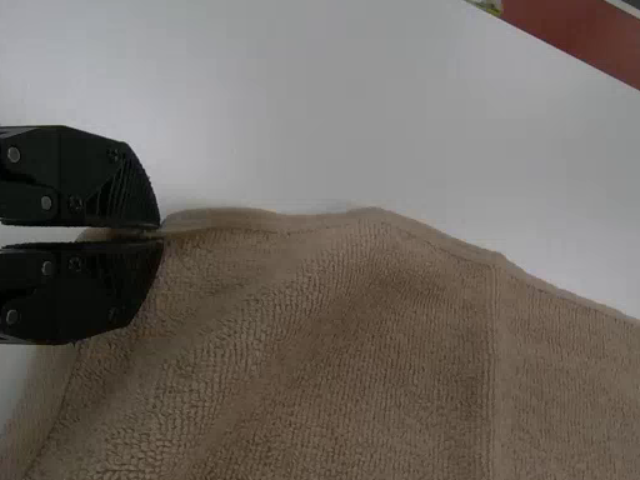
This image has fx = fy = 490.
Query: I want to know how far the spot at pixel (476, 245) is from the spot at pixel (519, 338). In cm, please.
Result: They're about 5.1 cm apart.
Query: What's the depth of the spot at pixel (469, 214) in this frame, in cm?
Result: 26.9 cm or so.
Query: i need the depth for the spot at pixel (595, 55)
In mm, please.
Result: 2166 mm from the camera.
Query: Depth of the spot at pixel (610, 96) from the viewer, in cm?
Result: The spot at pixel (610, 96) sits about 37.7 cm away.
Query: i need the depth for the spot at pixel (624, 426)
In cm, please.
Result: About 23.3 cm.
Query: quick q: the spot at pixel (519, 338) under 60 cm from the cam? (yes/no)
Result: Yes
